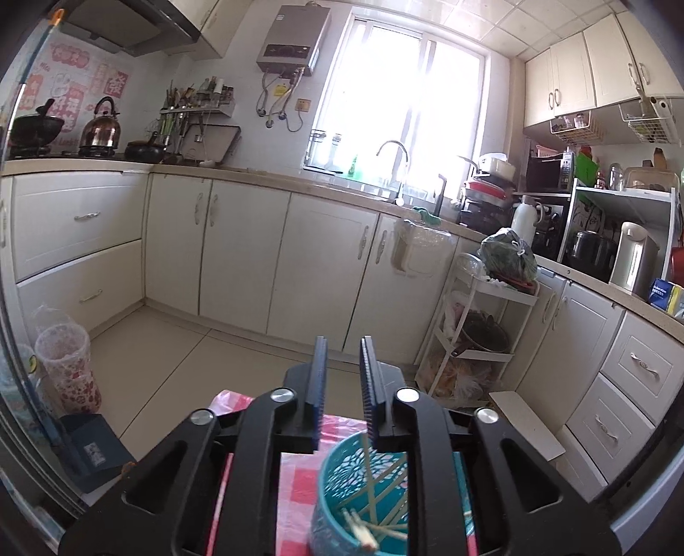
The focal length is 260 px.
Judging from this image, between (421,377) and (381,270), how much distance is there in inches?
21.23

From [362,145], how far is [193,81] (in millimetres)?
1311

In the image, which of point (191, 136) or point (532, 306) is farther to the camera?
point (191, 136)

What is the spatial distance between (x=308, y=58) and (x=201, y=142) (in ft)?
2.698

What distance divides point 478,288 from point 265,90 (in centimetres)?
164.3

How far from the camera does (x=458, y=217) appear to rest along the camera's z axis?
1.520 metres

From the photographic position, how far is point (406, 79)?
4.564ft

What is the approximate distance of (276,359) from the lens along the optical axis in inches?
46.51

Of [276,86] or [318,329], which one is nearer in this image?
[318,329]

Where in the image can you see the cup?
(342, 530)

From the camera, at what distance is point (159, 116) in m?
1.205

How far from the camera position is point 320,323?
1.196 meters

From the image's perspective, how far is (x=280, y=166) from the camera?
1.487 m

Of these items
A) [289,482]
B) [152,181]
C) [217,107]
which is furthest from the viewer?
[217,107]

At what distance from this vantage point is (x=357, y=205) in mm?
1044

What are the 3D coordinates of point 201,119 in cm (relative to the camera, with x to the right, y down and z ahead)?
(-87.9, -100.6, 127.5)

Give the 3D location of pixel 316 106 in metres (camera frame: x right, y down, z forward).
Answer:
(-0.151, -1.073, 1.391)

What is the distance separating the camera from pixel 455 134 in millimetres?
1490

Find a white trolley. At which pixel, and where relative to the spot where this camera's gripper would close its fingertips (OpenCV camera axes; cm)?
(479, 338), offset (60.7, 22.7, 88.5)
